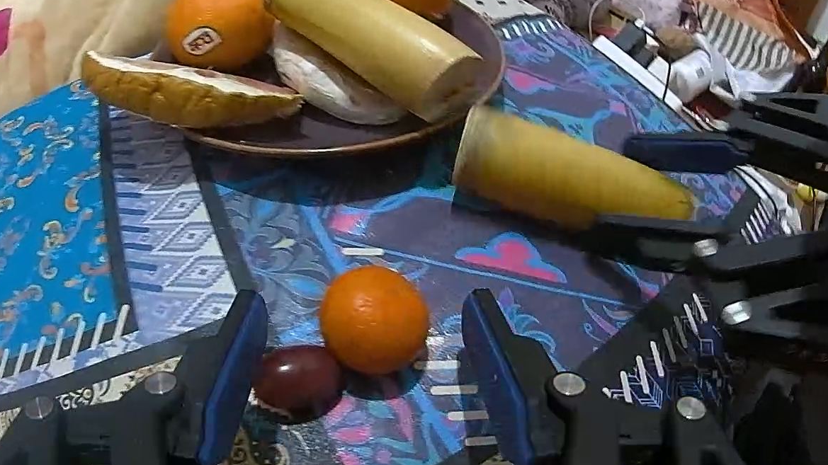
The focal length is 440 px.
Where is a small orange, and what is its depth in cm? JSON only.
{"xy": [374, 318], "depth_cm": 11.3}
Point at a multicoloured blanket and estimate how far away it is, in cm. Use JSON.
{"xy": [16, 53], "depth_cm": 33.0}
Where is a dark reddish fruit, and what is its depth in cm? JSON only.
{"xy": [299, 379], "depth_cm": 11.2}
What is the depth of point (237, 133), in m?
0.177
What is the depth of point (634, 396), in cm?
11.6
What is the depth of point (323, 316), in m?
0.120
